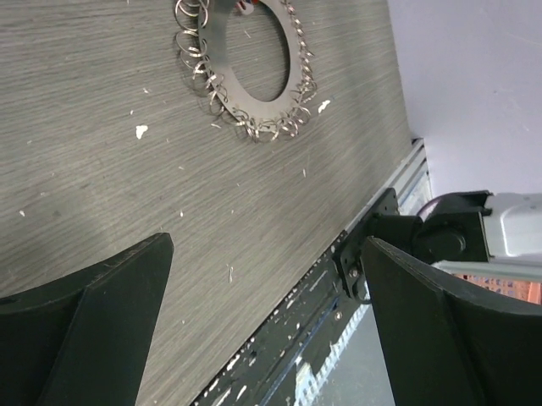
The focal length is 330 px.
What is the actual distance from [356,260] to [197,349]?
24.1cm

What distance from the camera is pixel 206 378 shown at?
0.254 m

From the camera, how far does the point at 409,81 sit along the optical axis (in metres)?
0.634

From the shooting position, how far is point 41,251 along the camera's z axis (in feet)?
0.569

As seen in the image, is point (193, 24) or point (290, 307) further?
point (290, 307)

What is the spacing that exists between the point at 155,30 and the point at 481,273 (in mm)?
769

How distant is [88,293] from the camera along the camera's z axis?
82 millimetres

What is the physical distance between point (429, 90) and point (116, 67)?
1.936 feet

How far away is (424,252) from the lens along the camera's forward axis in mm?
390

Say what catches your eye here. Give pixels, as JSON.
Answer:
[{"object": "keyring", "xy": [229, 59]}]

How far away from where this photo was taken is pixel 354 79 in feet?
1.476

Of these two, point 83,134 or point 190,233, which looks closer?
point 83,134

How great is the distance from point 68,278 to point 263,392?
262mm

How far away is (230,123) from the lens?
276 mm

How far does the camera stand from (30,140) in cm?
17.0

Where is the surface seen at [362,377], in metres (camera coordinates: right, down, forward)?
(0.126, 0.237, 0.452)

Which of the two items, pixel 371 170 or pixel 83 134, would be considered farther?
pixel 371 170

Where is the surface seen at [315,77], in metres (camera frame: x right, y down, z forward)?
(0.050, -0.145, 0.377)
